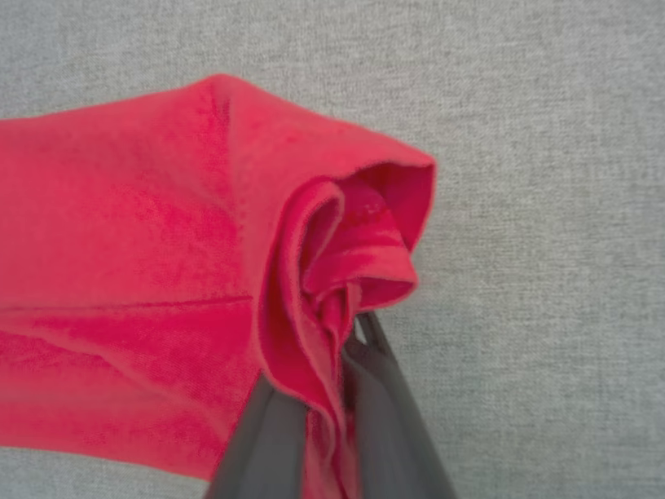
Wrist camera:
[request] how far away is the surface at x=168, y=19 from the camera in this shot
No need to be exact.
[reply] 15cm
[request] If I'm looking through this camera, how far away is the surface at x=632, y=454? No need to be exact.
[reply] 13cm
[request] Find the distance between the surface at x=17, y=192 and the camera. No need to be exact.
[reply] 15cm
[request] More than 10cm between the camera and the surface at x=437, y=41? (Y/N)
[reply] Y
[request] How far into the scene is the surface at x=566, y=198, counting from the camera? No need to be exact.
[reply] 13cm
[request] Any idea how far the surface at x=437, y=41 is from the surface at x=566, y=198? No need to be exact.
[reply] 7cm
